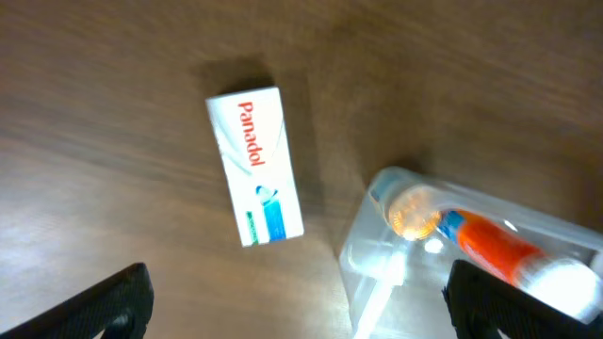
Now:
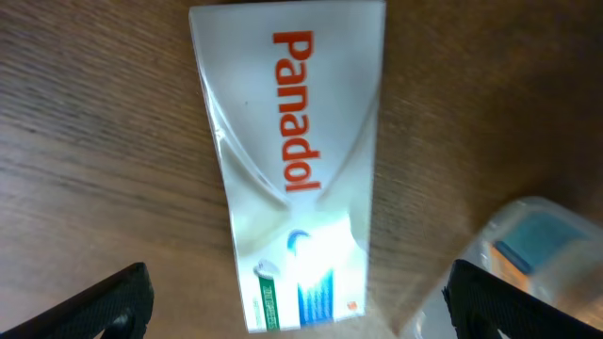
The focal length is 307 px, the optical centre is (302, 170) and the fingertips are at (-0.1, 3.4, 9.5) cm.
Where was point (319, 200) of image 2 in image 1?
[266, 169]
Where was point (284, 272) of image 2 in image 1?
[256, 206]
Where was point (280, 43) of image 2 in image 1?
[240, 107]
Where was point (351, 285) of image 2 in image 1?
[293, 217]
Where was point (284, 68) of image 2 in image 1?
[243, 115]
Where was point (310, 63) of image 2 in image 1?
[253, 113]
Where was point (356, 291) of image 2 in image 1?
[297, 222]
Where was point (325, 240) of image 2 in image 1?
[273, 189]
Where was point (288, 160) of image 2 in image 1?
[250, 152]
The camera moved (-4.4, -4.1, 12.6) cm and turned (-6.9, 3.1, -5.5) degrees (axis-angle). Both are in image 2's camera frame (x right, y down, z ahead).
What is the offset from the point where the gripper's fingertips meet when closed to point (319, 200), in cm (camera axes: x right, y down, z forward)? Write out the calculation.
Same point in image 1: (266, 169)
Lens distortion: small
Corrected for the turn = (266, 169) rotated by (6.9, -3.1, 5.5) degrees = (251, 127)
Parallax in y = 127 - 200 = -73 px
Pixels from centre = 127 - 170 = -43 px
Depth = (focal length · move down - pixels from centre · move ahead) / parallax = (307 · (-4.1) - (-43) · 12.6) / (-73) = (-1258.7 - (-541.8)) / (-73) = -716.9 / (-73) = 9.8 cm
Right of the camera = (x - centre x) · depth / focal length = (319 - 302) · 9.8 / 307 = 0.5 cm
Down from the camera = (y - centre y) · depth / focal length = (200 - 170) · 9.8 / 307 = 1.0 cm
From the fingertips = (right, down, depth) - fingertips = (0.5, 1.0, 9.8) - (-0.1, 3.4, 9.5) = (0.6, -2.4, 0.3) cm
Would closing now pinch that exact spot? no
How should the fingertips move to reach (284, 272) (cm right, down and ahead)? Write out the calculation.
Same point in image 1: (256, 206)
Lens distortion: small
Corrected for the turn = (256, 206) rotated by (6.9, -3.1, 5.5) degrees = (238, 164)
Parallax in y = 164 - 272 = -108 px
Pixels from centre = 164 - 170 = -6 px
Depth = (focal length · move down - pixels from centre · move ahead) / parallax = (307 · (-4.1) - (-6) · 12.6) / (-108) = (-1258.7 - (-75.6)) / (-108) = -1183.1 / (-108) = 11.0 cm
Right of the camera = (x - centre x) · depth / focal length = (284 - 302) · 11.0 / 307 = -0.6 cm
Down from the camera = (y - centre y) · depth / focal length = (272 - 170) · 11.0 / 307 = 3.7 cm
From the fingertips = (right, down, depth) - fingertips = (-0.6, 3.7, 11.0) - (-0.1, 3.4, 9.5) = (-0.5, 0.3, 1.5) cm
Would closing now pinch that exact spot? maybe
